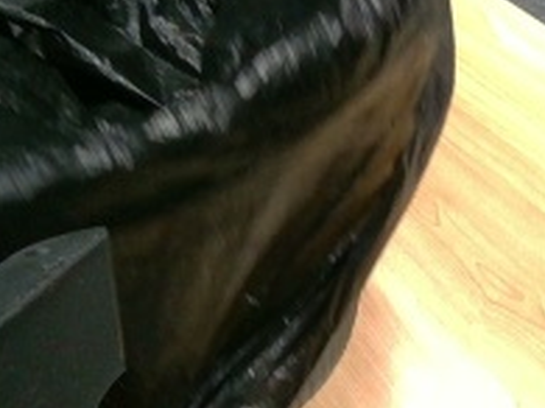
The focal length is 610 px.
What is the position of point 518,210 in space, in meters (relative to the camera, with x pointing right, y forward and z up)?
(0.170, 0.400, -0.005)

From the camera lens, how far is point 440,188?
417mm

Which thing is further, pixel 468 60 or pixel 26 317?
pixel 468 60

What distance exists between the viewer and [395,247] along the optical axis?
395 mm

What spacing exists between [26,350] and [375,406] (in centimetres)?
29.9

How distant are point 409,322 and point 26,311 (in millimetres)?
321

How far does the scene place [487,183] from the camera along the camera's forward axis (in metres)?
0.416

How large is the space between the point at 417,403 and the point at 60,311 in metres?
0.299

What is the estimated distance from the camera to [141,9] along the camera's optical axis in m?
0.275

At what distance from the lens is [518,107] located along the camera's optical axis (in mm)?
452

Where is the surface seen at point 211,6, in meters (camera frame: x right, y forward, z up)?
(-0.026, 0.274, 0.087)

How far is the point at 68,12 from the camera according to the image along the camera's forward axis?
0.264 m

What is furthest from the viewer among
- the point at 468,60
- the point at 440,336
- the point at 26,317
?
the point at 468,60

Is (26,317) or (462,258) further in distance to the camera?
(462,258)

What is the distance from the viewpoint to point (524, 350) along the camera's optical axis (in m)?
0.344

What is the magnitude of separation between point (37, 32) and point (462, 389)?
0.278m

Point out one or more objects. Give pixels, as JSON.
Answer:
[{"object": "bag", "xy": [115, 129]}]

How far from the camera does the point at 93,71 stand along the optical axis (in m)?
0.251
